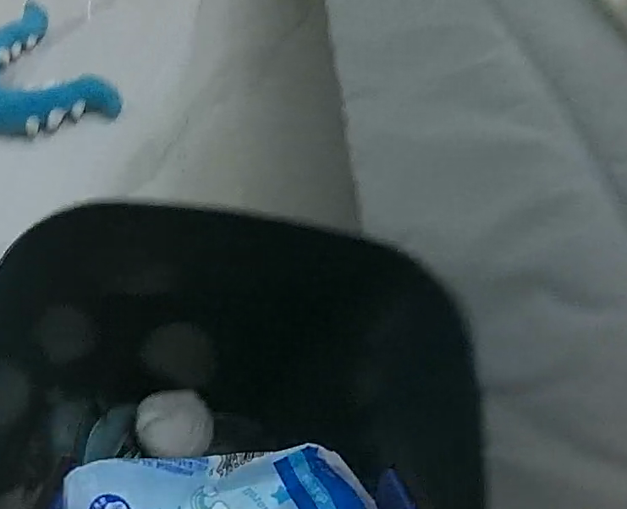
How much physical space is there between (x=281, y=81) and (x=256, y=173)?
7.52 inches

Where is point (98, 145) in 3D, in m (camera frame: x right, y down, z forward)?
(-0.253, -0.140, 0.584)

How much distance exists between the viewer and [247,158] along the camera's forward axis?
0.639m

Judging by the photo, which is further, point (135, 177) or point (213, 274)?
point (135, 177)

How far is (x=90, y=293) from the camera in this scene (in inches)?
10.20

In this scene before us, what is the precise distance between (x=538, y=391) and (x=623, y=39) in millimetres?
163

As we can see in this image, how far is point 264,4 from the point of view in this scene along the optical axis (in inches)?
33.29

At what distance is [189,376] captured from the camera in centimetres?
40.2

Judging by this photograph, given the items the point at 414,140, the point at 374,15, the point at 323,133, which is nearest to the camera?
the point at 414,140

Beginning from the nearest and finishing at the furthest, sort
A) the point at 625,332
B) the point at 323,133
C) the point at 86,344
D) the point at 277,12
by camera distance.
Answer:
the point at 625,332 → the point at 86,344 → the point at 323,133 → the point at 277,12

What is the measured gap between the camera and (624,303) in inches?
6.79

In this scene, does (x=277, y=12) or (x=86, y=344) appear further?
(x=277, y=12)

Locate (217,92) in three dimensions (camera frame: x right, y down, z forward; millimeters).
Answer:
(-126, -227, 689)

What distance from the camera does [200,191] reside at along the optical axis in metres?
0.592

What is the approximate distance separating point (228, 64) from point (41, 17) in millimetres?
292

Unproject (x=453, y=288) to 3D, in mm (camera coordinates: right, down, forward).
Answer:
(74, 16, 265)

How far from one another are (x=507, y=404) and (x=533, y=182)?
0.331 feet

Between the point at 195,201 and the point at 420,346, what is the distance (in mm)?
381

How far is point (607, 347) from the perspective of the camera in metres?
0.174

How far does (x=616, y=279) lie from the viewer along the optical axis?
179mm

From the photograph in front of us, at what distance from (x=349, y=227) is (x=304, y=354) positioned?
0.295 m

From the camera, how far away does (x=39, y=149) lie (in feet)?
1.826

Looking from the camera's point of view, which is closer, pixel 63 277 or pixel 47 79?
pixel 63 277
